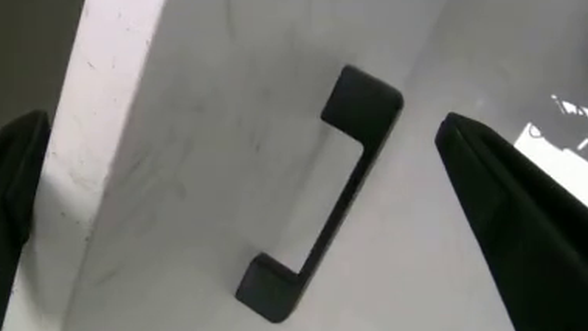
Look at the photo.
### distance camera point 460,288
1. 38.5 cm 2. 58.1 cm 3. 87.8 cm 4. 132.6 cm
2. 58.1 cm

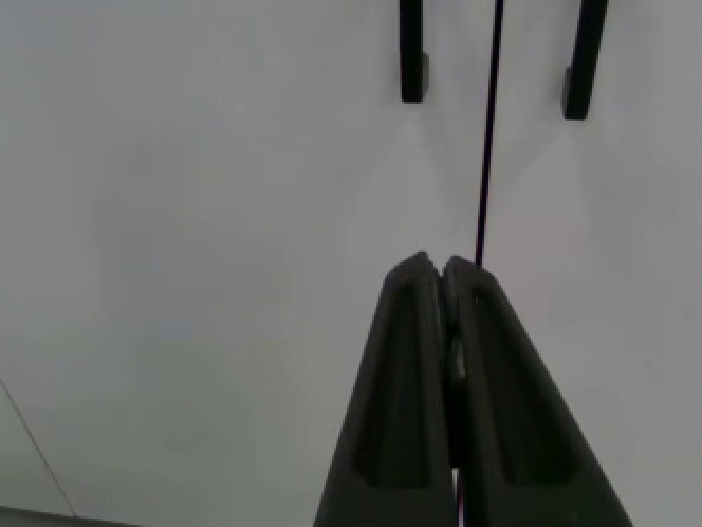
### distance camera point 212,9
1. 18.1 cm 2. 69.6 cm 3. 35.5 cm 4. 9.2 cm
3. 35.5 cm

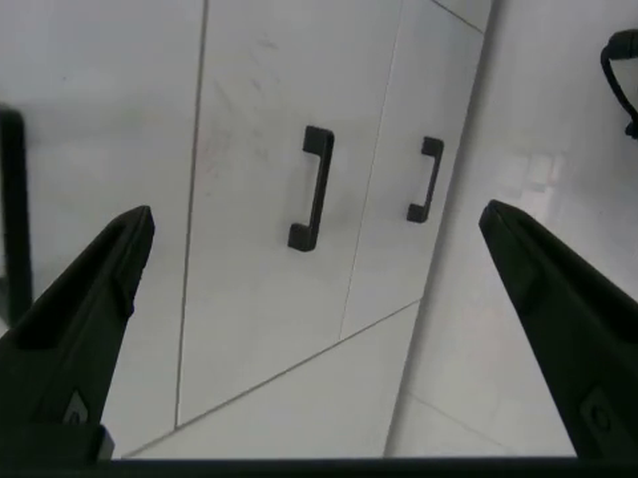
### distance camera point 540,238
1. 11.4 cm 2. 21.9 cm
1. 11.4 cm

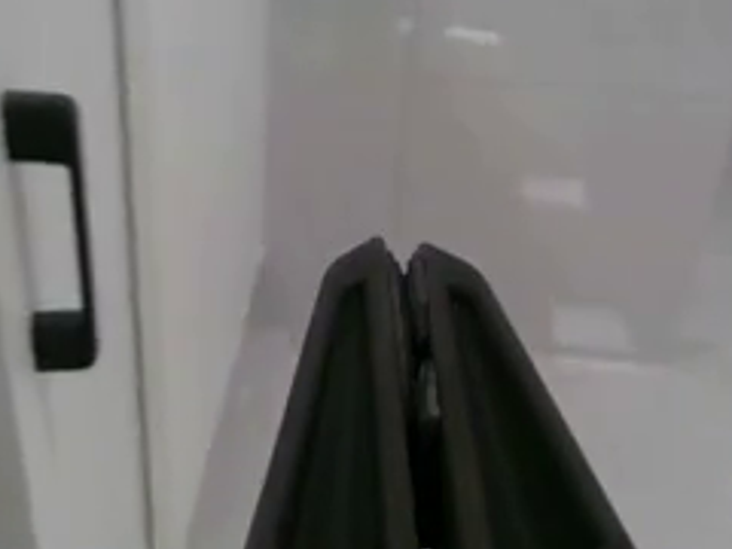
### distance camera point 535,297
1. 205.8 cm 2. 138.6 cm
2. 138.6 cm

